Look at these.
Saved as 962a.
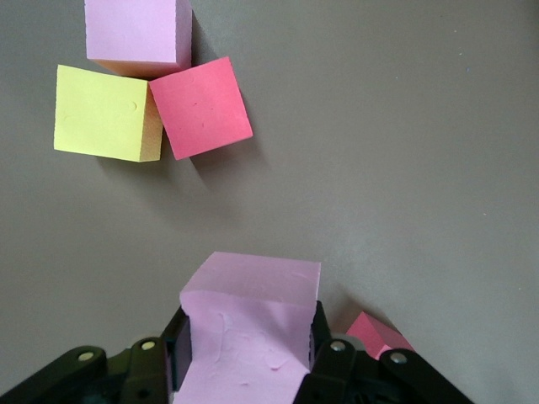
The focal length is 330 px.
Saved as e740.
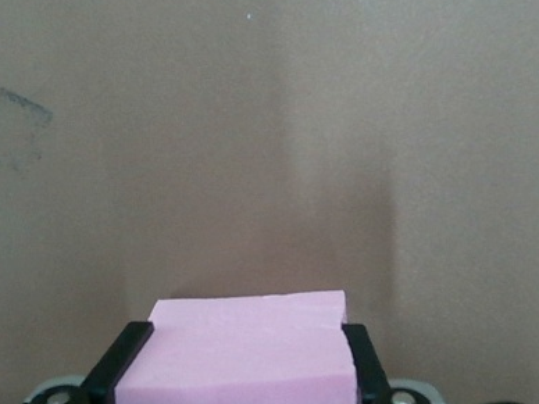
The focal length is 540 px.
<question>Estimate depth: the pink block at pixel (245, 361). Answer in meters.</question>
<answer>0.131</answer>
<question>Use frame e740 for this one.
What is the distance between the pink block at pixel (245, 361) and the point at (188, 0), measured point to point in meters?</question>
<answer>0.112</answer>
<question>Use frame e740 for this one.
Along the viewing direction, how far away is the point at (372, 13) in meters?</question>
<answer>0.168</answer>
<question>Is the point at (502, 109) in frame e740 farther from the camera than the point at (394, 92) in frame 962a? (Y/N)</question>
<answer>N</answer>
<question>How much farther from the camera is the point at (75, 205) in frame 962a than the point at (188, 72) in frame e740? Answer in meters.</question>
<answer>0.130</answer>
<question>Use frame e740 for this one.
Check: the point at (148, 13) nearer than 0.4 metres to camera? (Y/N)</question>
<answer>Y</answer>
